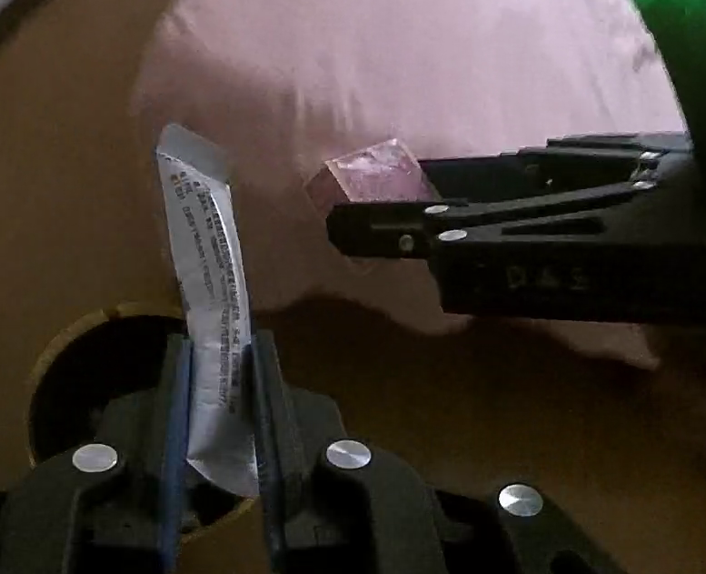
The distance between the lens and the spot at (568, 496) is 79.7 cm.
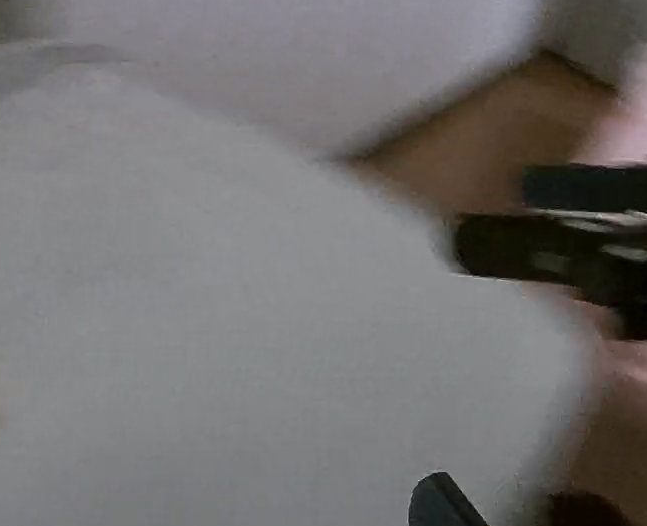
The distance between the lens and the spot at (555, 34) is 262.3 cm.
